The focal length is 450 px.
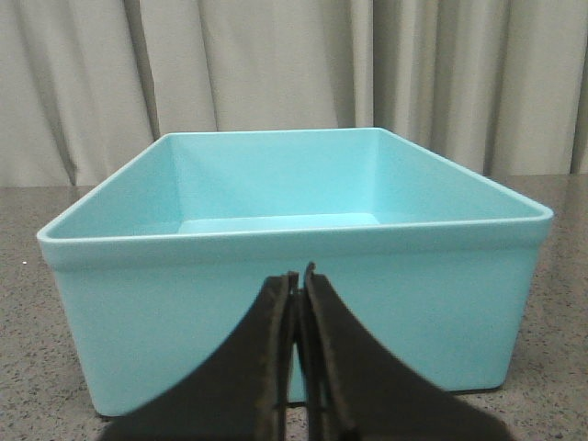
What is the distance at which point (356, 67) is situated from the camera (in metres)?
0.661

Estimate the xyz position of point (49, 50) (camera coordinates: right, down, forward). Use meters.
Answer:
(-0.338, -0.206, 0.625)

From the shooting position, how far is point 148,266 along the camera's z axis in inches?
7.80

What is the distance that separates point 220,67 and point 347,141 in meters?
0.260

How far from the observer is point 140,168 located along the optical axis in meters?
0.362

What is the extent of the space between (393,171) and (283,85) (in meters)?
0.277

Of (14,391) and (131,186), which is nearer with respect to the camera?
(14,391)

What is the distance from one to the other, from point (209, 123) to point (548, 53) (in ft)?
1.661

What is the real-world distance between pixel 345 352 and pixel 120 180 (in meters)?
0.267

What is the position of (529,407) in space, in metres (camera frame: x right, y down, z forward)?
(0.121, 0.107, 0.233)

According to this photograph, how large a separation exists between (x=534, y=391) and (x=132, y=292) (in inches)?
8.45

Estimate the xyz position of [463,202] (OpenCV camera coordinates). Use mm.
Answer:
(112, 2, 301)

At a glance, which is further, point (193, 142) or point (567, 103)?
point (567, 103)

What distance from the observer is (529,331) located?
298mm

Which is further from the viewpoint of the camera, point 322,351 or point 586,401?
point 586,401

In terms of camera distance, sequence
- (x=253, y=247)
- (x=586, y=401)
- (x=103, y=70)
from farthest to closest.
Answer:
(x=103, y=70)
(x=586, y=401)
(x=253, y=247)

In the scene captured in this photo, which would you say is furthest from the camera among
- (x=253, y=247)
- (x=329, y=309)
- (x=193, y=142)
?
(x=193, y=142)

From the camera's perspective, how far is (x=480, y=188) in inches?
11.07

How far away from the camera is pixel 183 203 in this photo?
0.502m

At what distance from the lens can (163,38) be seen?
612 mm

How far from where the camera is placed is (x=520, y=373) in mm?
259

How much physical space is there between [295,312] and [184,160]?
399 millimetres

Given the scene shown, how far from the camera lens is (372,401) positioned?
0.208 feet
